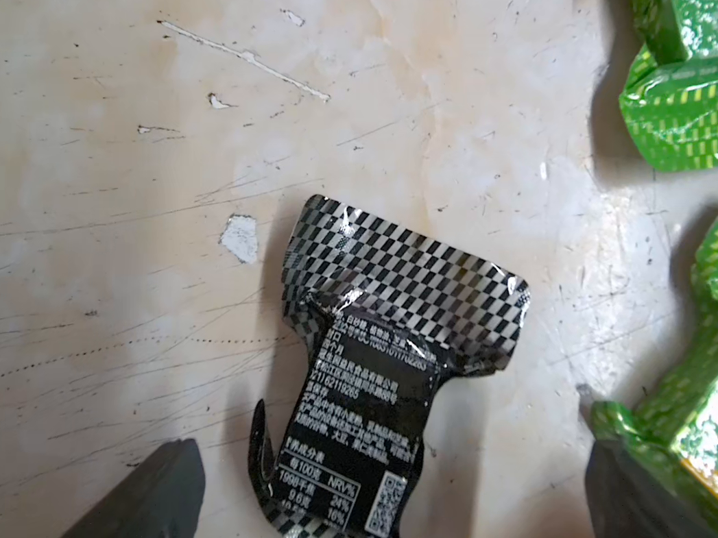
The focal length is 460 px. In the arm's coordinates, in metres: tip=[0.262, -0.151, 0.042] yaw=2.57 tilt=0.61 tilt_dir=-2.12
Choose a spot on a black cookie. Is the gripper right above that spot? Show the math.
Black cookie: pixel (360, 405)
Going straight down, the gripper lands at: (385, 439)
Gap right in the image: about -0.006 m
Gap up in the image: about 0.008 m
Image right, in the arm's axes = (cos(yaw), sin(yaw)) = (cos(2.57), sin(2.57)) = (-0.841, 0.541)
Image up, in the arm's axes = (-sin(yaw), cos(yaw)) = (-0.541, -0.841)
Move = gap right * image right + gap up * image up = -0.006 * (-0.841, 0.541) + 0.008 * (-0.541, -0.841) = (0.001, -0.010) m
Target = tip + move = (0.262, -0.151) + (0.001, -0.010) = (0.263, -0.161) m
Length of the move = sqrt(0.001^2 + (-0.010)^2) = 0.010 m
Lined up (within 0.02 m)? 0.010 < 0.02, so yes
